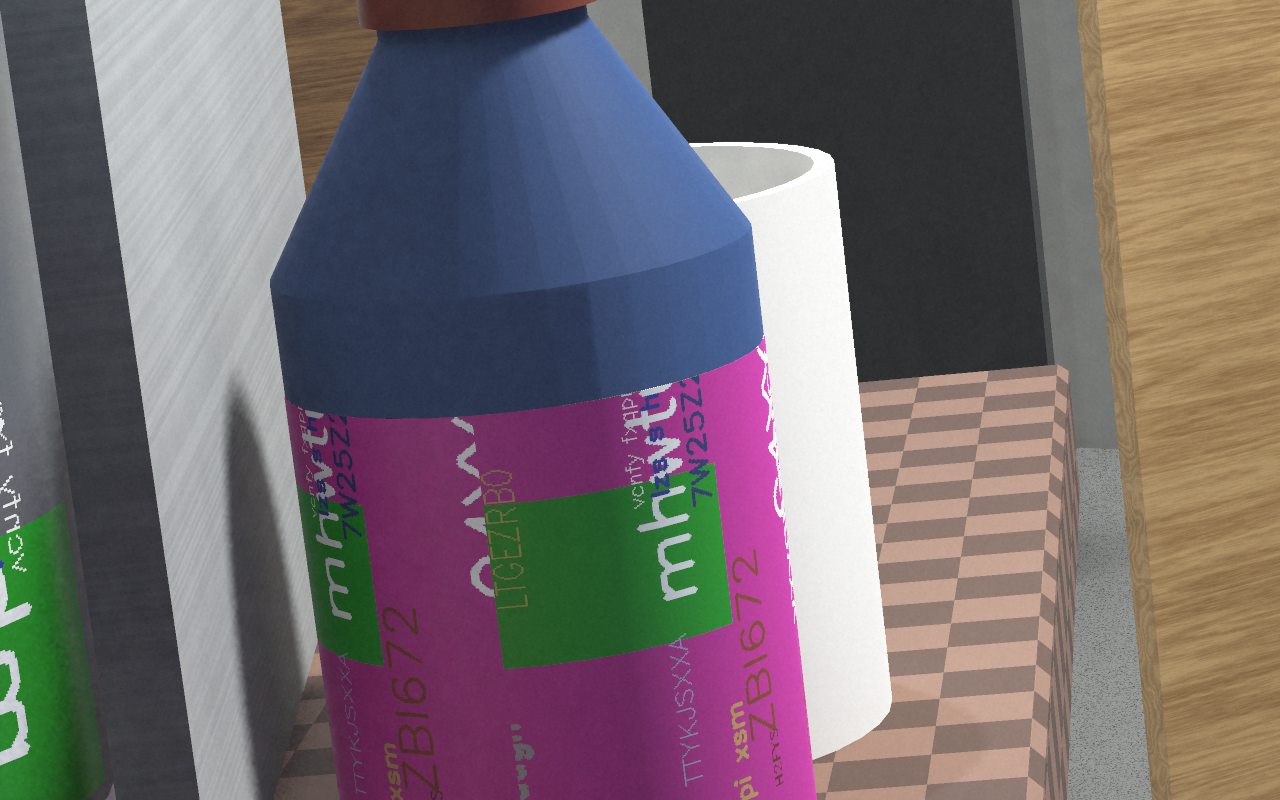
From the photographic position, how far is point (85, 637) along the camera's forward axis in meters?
0.51

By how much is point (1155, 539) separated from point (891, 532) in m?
0.87

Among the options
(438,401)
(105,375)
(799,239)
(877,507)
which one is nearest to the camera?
(438,401)

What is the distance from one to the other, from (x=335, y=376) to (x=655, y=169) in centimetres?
4.6

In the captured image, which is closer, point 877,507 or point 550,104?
point 550,104

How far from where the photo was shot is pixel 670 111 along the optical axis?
325.1cm

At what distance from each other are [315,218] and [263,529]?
0.567ft

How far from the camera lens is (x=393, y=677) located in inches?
19.91

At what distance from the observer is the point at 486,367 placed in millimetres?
491

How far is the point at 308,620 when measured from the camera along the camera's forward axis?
725 millimetres

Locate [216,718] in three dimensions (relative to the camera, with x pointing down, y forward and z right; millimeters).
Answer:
(45, 589, -60)

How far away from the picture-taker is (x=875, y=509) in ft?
2.57

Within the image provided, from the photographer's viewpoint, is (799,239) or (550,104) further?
(799,239)

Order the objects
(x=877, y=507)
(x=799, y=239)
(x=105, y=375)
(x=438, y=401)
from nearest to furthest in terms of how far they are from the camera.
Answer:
(x=438, y=401)
(x=105, y=375)
(x=799, y=239)
(x=877, y=507)

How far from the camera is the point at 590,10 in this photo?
397.1 centimetres

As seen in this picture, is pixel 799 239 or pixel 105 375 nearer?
pixel 105 375

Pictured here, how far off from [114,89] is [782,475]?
124 millimetres

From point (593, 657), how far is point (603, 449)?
25 millimetres

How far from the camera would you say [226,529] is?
625 millimetres

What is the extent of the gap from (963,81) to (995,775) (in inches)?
103.63

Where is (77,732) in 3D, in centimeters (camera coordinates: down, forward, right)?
(4.0, 50.4, -6.8)

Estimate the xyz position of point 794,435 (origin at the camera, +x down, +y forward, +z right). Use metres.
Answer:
(0.005, 0.624, 0.023)

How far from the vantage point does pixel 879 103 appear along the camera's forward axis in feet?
10.60
